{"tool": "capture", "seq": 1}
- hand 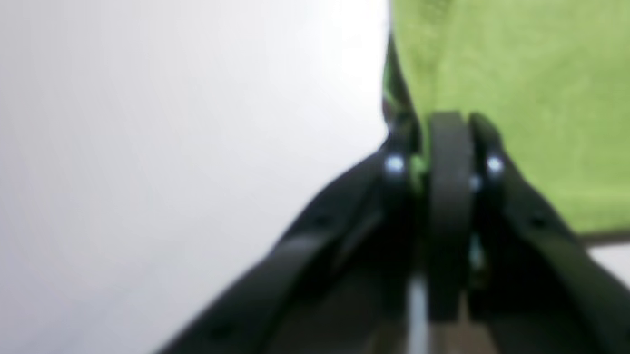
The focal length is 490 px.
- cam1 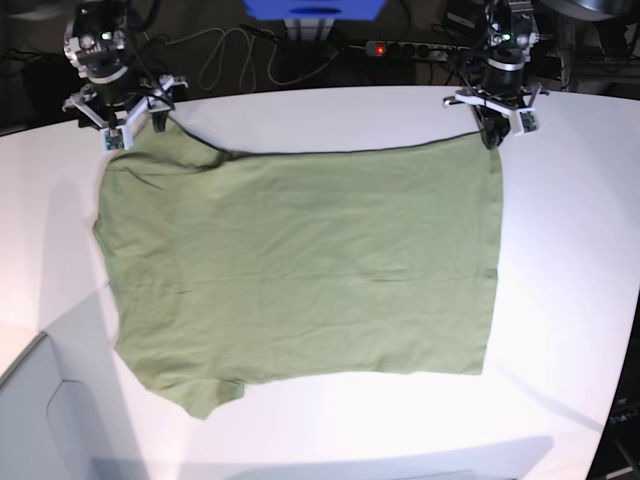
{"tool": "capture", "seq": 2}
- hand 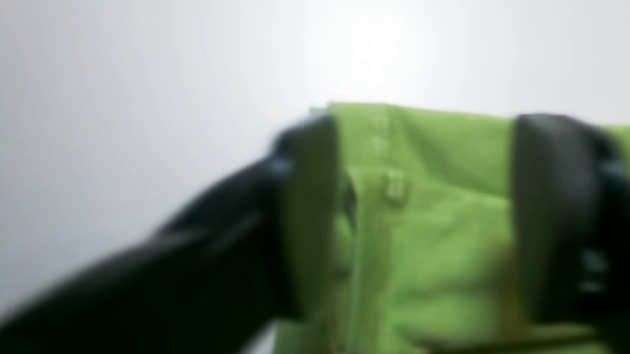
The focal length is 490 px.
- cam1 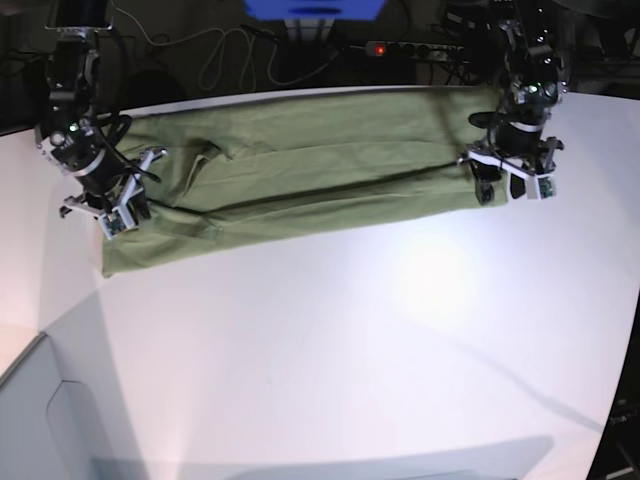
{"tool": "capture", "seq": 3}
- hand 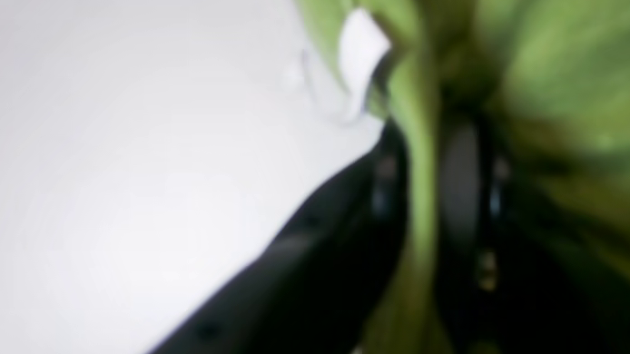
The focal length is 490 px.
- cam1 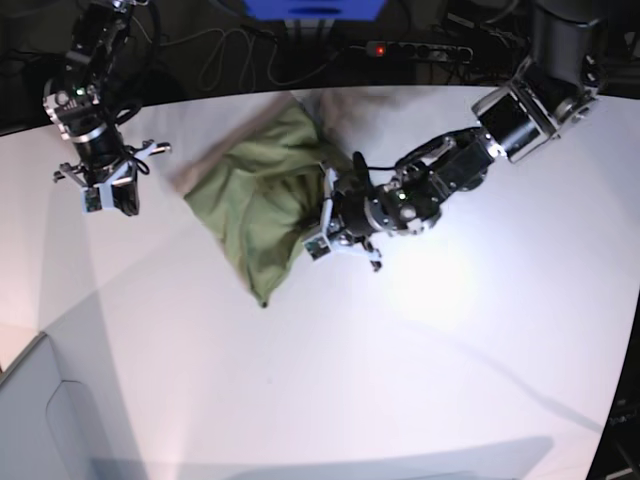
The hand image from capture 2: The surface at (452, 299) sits 5.4 inches from the camera.
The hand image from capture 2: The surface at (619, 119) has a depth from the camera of 6.4 inches.
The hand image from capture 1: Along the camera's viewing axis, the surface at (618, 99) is 4.9 inches out.
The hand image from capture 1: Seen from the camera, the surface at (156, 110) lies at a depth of 6.1 inches.
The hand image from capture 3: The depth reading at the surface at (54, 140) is 5.1 inches.
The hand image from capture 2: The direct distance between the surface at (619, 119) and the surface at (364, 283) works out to 4.4 inches.
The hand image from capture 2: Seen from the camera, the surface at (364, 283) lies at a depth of 5.6 inches.
